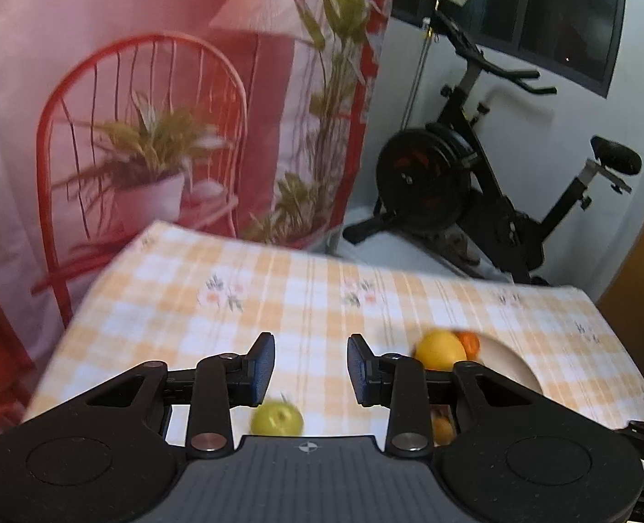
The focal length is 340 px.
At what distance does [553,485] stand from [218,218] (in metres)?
0.725

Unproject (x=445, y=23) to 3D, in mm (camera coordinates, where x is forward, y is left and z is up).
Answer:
(997, -476, 895)

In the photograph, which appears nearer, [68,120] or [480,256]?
[68,120]

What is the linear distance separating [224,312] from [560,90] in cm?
151.1

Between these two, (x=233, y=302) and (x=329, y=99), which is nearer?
(x=233, y=302)

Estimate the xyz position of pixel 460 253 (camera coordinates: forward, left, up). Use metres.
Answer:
(1.517, -0.650, 0.039)

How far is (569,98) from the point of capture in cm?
102.4

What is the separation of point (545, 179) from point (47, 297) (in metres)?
1.695

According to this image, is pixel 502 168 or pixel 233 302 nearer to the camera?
pixel 233 302

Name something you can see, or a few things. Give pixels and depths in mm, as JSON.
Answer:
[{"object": "small yellow-green apple", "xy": [276, 418], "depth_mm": 265}]

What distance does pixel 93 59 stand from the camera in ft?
1.050

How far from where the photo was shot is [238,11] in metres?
0.457

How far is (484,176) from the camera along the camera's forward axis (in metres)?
1.203

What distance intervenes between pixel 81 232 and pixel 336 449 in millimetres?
545

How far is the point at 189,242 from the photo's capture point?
0.505 m

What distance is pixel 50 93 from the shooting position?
295 mm

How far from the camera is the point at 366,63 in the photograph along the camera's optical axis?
839 mm

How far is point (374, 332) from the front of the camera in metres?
0.424
